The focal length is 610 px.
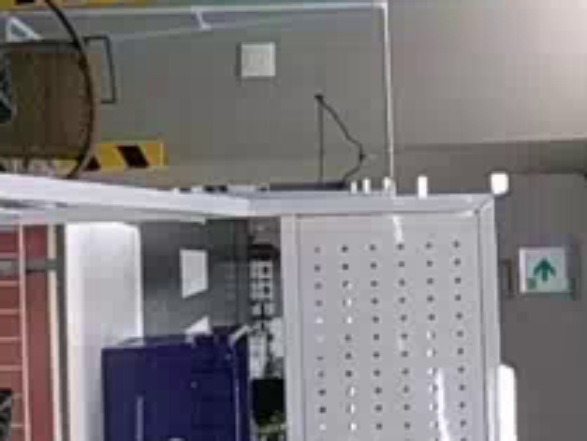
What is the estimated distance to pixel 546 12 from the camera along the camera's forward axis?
86.82 inches

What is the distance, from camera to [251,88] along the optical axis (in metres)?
2.240

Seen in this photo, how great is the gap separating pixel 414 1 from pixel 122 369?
1.612 meters

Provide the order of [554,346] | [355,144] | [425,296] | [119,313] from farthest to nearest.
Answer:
[554,346] → [355,144] → [119,313] → [425,296]

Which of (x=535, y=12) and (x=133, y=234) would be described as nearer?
(x=133, y=234)

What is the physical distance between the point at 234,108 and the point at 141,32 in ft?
1.455

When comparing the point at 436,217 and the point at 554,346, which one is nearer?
the point at 436,217

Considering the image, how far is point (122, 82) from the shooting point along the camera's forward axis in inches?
89.10

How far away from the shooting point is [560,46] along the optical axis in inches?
86.66

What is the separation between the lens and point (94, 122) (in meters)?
1.615

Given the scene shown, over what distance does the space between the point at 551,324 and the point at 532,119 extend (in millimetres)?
1553

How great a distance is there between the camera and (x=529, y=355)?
11.798ft

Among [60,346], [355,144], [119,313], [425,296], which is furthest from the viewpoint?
[355,144]

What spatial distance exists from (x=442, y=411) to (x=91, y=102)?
1.375 metres

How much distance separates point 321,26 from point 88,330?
4.641ft

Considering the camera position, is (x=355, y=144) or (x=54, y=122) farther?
(x=355, y=144)

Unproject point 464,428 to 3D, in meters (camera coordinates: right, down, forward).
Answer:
(0.146, 0.179, 0.525)

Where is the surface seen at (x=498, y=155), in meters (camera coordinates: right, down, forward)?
(0.784, -0.246, 2.427)

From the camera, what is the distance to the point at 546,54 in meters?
2.201

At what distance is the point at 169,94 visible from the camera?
2254mm

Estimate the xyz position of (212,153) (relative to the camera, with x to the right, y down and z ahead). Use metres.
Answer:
(-0.305, -0.246, 2.243)

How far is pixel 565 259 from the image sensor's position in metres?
3.140

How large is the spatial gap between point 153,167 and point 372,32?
92.7 centimetres
